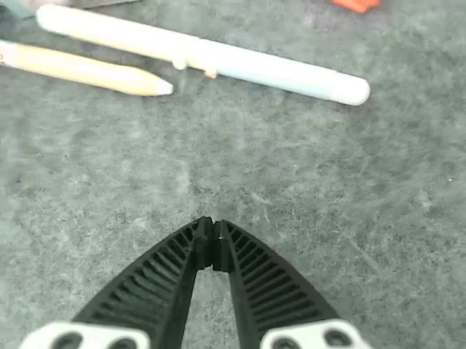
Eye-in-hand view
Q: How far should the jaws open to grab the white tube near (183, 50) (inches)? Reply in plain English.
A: Width-wise, the white tube near (183, 50) comes in at 0.5in.
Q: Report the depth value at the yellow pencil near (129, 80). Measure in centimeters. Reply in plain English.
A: Along the camera's viewing axis, the yellow pencil near (129, 80) is 13.9cm out.
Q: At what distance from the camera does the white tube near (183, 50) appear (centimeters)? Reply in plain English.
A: Looking through the camera, the white tube near (183, 50) is about 13.7cm away.
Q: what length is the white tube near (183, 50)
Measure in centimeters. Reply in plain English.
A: At its longest, the white tube near (183, 50) measures roughly 14.8cm.
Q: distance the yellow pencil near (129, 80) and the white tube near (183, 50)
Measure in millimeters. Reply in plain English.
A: As the crow flies, the yellow pencil near (129, 80) to the white tube near (183, 50) is 26mm.
